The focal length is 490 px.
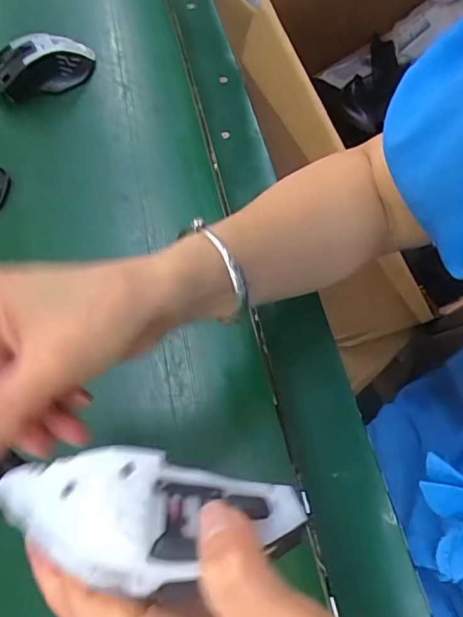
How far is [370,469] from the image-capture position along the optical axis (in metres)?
0.32

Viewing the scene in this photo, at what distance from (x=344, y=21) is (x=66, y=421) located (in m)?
0.58

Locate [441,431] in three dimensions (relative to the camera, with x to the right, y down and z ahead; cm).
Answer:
(18.3, 10.7, 42.3)

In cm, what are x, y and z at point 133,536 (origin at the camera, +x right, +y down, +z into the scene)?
(-3.2, 7.4, 15.7)

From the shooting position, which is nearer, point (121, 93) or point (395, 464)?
point (395, 464)

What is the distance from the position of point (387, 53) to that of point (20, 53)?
47.7 cm

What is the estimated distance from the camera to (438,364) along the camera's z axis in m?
0.57

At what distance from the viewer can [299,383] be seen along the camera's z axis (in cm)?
35.1

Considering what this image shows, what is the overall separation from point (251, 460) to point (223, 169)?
275 mm

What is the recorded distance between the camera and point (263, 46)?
50.8cm

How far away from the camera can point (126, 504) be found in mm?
161

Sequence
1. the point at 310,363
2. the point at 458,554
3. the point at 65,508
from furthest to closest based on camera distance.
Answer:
the point at 310,363, the point at 458,554, the point at 65,508

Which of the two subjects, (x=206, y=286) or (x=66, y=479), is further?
(x=206, y=286)

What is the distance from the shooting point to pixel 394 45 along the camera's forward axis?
69.5 centimetres

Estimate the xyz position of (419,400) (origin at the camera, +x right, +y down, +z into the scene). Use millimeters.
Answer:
(184, 90, 477)

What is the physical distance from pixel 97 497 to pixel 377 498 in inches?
8.10

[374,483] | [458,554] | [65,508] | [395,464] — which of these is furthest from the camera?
[395,464]

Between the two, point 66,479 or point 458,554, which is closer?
point 66,479

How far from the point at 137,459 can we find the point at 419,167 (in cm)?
19.6

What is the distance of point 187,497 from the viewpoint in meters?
0.17

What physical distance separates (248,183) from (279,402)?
0.21 meters

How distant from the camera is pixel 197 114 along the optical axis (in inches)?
20.29

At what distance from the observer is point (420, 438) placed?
0.45 metres
